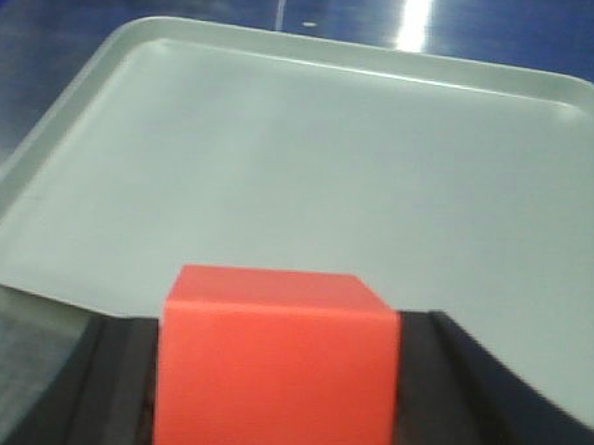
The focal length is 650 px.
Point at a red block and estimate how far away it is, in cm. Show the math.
Pixel: (274, 395)
Opposite edges: (156, 390), (396, 402)
Size in the image = sqrt((396 - 156)^2 + (402 - 390)^2) = 240 px
Actual size: about 3.4 cm
Depth = focal length * actual size / size in the image = 650 * 3.4 / 240 = 9.2 cm
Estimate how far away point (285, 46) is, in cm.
44.9
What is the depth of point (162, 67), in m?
0.455
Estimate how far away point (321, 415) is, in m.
0.093
